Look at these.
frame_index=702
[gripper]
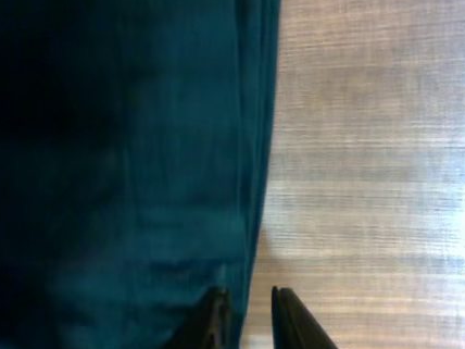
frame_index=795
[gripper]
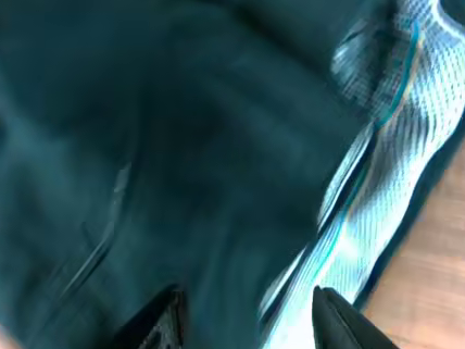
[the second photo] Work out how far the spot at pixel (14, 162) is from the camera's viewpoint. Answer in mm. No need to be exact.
256 millimetres.
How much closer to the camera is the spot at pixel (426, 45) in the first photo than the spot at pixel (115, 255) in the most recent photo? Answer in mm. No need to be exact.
100 millimetres.
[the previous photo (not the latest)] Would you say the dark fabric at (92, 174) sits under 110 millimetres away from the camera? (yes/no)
No.
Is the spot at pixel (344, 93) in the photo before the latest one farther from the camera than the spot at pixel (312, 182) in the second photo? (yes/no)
No.
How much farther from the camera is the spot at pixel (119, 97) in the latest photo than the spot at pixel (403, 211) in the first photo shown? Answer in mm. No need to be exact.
59 millimetres.
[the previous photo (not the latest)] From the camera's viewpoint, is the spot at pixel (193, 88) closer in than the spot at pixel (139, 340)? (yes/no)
Yes.
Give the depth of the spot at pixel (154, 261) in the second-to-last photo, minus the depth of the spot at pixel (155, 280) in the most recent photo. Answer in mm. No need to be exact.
-31 millimetres.
